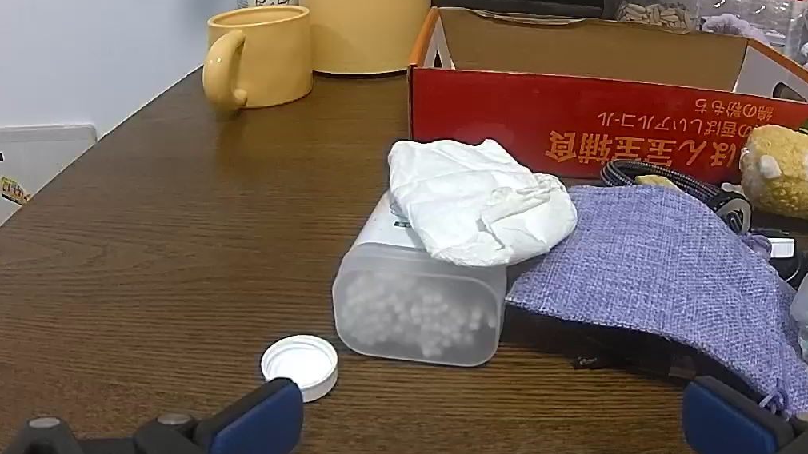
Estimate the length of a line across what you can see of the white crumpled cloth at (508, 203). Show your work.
Physical size ≈ 7.5 cm
Endpoints: (390, 203), (573, 203)
Size in the image = 573 - 390 = 183 px
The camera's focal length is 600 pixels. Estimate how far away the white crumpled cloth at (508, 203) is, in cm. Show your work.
Distance from the camera = focal length * physical size / size in the image = 600 * 7.5 / 183 = 24.6 cm
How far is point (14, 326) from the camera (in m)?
0.22
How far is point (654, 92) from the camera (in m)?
0.35
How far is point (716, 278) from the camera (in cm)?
23.7
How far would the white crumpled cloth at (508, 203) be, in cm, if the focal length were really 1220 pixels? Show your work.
Distance from the camera = focal length * physical size / size in the image = 1220 * 7.5 / 183 = 50.0 cm
